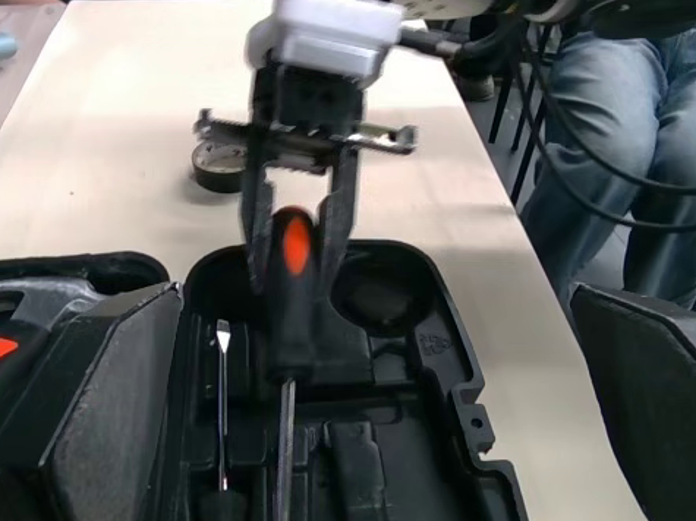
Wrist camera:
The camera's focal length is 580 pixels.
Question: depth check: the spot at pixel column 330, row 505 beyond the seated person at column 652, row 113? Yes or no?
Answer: no

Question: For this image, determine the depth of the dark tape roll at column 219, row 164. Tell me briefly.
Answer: I'd estimate 40.7 cm.

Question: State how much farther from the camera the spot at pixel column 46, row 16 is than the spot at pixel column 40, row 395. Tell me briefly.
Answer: By about 53.6 cm.

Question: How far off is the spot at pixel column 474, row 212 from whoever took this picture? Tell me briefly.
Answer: 39.9 cm, roughly.

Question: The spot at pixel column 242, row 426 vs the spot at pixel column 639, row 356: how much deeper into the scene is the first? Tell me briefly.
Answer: About 17.0 cm.

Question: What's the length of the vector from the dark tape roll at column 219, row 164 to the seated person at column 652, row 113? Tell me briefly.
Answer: Just about 77.2 cm.

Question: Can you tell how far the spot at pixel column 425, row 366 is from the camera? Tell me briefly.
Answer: 28.1 cm or so.

